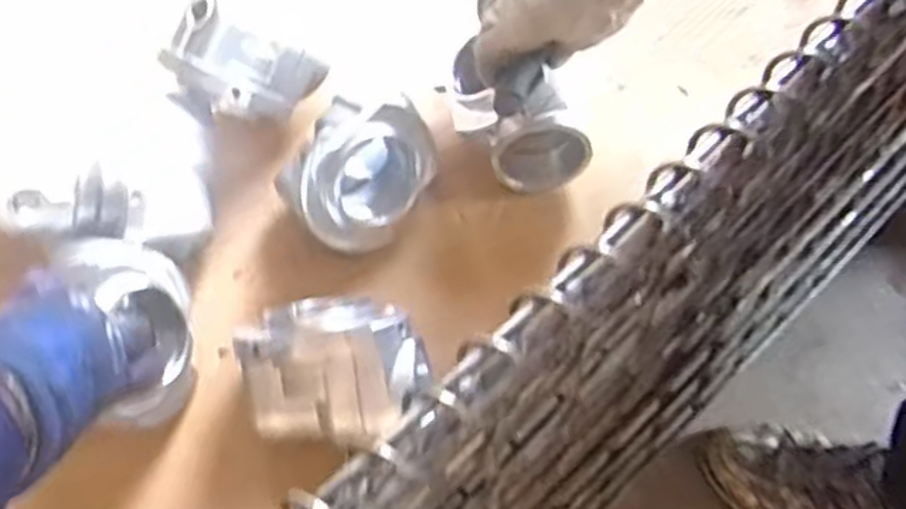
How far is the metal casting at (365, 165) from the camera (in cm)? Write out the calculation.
Edge pixels: (410, 100), (313, 238)
Actual size: about 12.3 cm
Size in the image = sqrt((410 - 313)^2 + (238 - 100)^2) = 169 px
Focal length: about 830 px
Depth = focal length * actual size / size in the image = 830 * 12.3 / 169 = 60.4 cm
